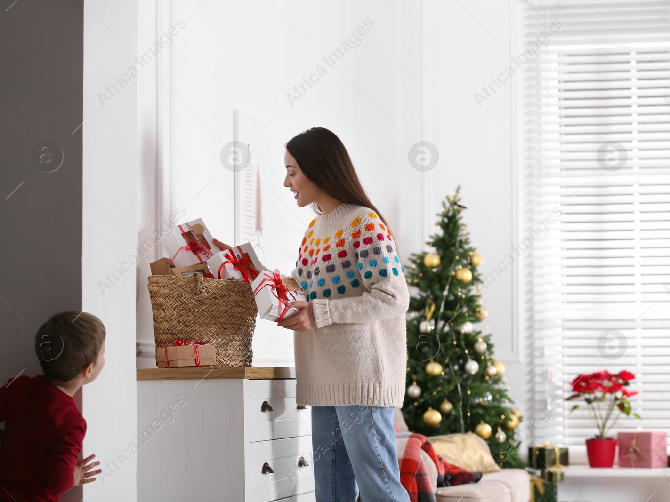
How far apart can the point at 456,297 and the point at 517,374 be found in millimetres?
1026

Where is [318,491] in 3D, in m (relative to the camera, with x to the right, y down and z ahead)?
(-0.05, 0.77, 2.16)

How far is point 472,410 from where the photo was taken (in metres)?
4.21

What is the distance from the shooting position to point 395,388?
2070 millimetres

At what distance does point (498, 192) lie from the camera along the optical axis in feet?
16.9

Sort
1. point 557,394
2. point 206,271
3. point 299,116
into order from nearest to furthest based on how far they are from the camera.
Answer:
point 206,271
point 299,116
point 557,394

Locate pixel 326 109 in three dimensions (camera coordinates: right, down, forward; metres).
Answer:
(-0.05, -0.96, 4.58)

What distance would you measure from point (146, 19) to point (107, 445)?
1677 mm

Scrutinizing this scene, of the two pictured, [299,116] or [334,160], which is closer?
[334,160]

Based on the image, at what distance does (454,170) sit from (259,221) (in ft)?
7.15

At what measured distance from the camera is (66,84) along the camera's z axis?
76.7 inches

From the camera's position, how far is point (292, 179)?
2.30m

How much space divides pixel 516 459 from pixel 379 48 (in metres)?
3.15

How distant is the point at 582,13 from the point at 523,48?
49 centimetres

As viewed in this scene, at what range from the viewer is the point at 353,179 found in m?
2.27

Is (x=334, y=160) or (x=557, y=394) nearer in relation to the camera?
(x=334, y=160)

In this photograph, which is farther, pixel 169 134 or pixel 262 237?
pixel 262 237

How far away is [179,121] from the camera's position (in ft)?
9.37

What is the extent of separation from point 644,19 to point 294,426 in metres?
4.37

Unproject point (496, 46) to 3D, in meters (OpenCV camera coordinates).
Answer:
(1.24, -1.58, 5.22)

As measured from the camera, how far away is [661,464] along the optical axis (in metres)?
4.42

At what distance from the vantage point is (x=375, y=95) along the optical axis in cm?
522

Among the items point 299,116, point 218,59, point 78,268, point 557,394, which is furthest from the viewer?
point 557,394
